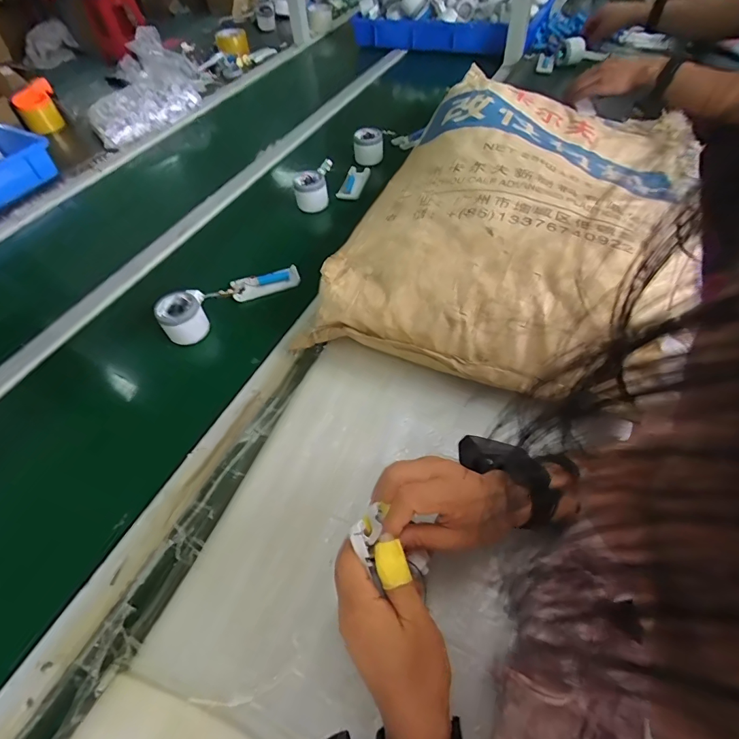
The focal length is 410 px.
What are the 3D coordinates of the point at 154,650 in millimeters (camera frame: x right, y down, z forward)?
(-191, 250, 368)

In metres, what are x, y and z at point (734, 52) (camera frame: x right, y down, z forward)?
(0.994, -0.864, 1.127)

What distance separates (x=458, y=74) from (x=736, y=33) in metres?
0.699

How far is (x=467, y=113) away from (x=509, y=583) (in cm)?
66.3

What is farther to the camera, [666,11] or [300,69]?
[300,69]

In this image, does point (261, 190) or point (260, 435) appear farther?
point (261, 190)

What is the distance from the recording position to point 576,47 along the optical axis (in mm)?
1068

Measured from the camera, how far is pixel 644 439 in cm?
42.7

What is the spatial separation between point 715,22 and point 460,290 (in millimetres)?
1257

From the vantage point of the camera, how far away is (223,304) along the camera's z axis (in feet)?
2.086

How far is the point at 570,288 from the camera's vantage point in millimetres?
434

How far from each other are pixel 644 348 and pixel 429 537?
0.279 meters

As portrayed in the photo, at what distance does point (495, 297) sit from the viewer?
44.7 cm

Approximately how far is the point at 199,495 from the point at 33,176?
2.862ft

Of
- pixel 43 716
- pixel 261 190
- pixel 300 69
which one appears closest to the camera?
pixel 43 716

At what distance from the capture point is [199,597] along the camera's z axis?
394 millimetres

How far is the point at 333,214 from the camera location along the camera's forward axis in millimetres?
786

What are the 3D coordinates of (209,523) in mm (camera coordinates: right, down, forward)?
(-169, 163, 438)

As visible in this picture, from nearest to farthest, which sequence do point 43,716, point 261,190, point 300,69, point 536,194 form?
point 43,716
point 536,194
point 261,190
point 300,69

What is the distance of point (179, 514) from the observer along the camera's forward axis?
0.443 m

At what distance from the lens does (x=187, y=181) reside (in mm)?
1403

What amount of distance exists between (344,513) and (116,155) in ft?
3.322

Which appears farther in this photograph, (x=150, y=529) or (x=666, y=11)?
(x=666, y=11)
